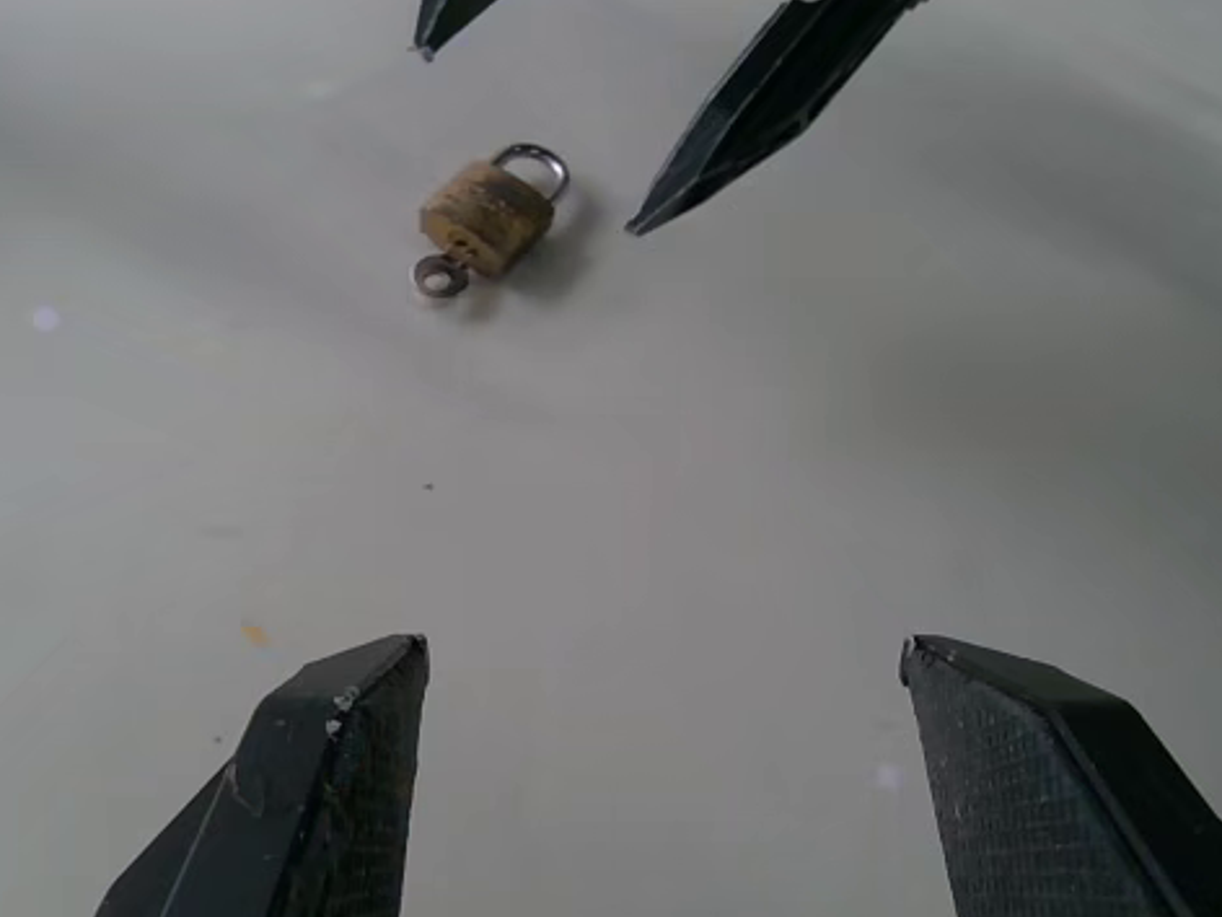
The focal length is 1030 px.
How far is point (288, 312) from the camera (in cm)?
21.9
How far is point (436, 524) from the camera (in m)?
0.202
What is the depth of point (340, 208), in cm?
23.5
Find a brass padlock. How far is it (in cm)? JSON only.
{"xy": [488, 216], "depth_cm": 23.6}
